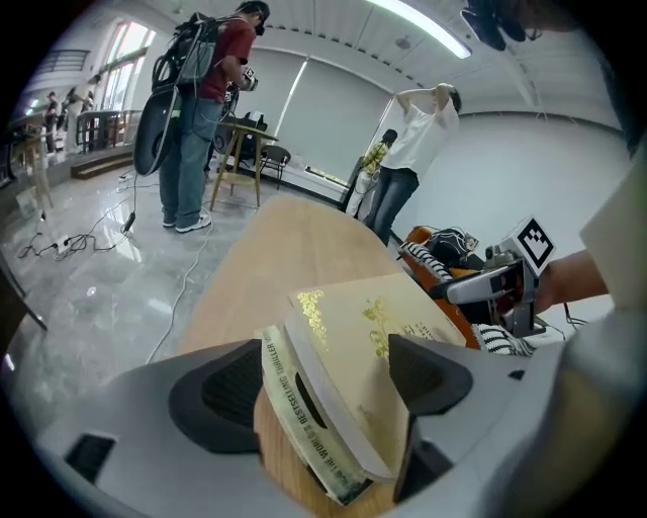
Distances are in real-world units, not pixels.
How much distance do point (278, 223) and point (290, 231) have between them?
47mm

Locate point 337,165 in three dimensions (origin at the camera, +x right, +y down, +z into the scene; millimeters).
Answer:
(208, -1952, 2753)

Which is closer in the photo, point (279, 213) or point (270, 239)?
point (270, 239)

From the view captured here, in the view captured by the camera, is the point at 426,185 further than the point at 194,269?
Yes

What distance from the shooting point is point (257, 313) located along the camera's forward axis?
18.7 centimetres

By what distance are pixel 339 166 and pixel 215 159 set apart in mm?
2381

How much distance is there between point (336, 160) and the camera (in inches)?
105.94

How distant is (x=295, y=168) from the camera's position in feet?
8.62

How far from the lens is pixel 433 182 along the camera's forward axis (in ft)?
6.94

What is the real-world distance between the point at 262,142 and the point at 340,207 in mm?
2025

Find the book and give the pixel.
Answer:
(374,325)

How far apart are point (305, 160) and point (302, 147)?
264 mm

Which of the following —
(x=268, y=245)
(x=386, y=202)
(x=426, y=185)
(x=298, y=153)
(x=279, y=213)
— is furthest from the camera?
(x=298, y=153)

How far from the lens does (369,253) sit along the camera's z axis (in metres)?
0.51

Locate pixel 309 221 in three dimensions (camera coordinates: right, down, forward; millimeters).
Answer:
(-58, -144, 513)

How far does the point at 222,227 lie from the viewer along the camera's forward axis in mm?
1043

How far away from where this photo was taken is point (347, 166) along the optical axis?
9.056 ft

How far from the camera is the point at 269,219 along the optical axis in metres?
0.41
